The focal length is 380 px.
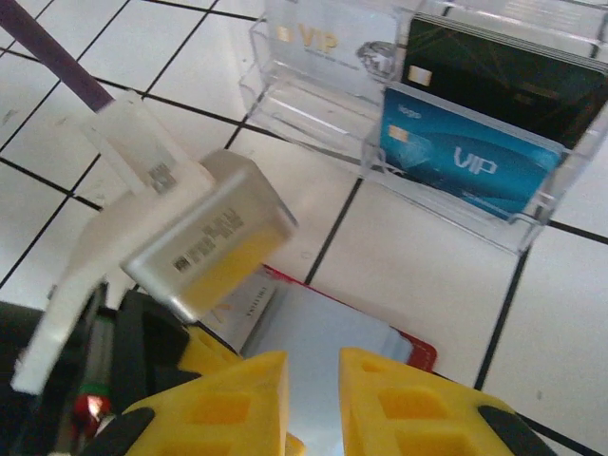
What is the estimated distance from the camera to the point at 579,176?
0.675 feet

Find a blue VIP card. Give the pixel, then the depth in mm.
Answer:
(465, 161), 189 mm

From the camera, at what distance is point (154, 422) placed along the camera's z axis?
0.199 feet

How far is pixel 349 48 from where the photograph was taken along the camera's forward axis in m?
0.204

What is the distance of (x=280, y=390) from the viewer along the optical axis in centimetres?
7.6

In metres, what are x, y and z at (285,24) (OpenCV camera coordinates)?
(-0.011, -0.123, 0.220)

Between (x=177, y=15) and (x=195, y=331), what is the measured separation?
1.033ft

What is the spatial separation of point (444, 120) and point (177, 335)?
6.04 inches

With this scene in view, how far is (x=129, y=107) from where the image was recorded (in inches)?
4.17

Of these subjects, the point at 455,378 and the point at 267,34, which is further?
the point at 267,34

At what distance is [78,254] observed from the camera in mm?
97

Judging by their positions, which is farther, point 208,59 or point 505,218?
point 208,59

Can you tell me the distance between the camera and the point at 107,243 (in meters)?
0.087

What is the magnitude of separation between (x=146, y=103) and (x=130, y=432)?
0.298m

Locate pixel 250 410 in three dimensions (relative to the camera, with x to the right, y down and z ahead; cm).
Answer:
(-0.9, 3.1, 6.4)

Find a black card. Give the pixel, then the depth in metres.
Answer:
(503,80), 0.166 metres

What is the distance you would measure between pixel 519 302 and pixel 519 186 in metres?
0.058

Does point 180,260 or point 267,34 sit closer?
point 180,260

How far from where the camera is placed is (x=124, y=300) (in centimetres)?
13.3

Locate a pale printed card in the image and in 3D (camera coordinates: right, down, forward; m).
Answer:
[249,306], at (-0.030, 0.041, 0.207)
